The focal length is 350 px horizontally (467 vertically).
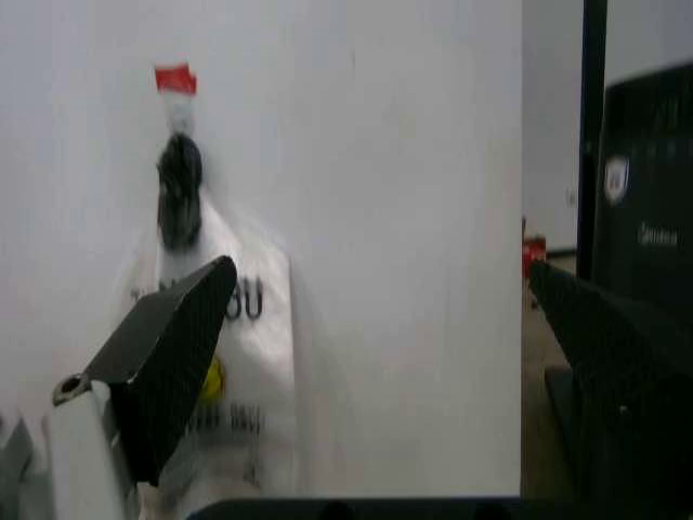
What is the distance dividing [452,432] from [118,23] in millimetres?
699

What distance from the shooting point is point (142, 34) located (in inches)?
19.90

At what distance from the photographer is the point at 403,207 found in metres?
0.544

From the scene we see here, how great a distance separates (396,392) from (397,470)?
10.4cm

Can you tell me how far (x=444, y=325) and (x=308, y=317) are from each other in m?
0.219

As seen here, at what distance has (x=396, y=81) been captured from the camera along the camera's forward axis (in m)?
0.522

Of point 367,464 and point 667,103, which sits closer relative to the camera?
point 667,103

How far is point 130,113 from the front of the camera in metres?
0.519

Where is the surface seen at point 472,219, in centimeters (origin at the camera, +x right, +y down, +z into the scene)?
(20.1, -5.3, 55.0)

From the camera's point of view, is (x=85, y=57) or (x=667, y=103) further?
(x=85, y=57)

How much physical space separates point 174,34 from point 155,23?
30 mm

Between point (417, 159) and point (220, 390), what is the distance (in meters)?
0.397

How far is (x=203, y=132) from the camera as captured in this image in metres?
0.523

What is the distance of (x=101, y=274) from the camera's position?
545mm

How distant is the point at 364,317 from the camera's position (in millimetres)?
560

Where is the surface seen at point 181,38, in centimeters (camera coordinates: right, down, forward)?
(-23.7, -24.7, 50.7)

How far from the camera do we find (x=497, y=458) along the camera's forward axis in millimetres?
594

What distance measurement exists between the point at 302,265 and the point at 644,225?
46.8cm

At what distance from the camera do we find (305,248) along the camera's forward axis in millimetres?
546

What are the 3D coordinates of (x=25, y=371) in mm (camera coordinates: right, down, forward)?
(-515, 129, 561)
